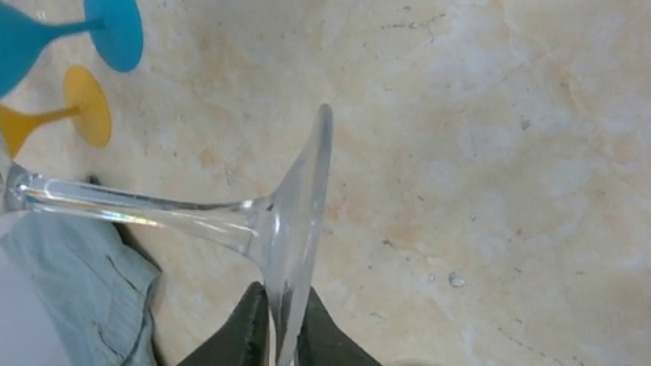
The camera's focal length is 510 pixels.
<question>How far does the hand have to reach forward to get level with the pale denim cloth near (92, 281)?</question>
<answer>23.1 centimeters.</answer>
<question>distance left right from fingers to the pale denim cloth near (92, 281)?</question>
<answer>20.6 centimeters to the left.</answer>
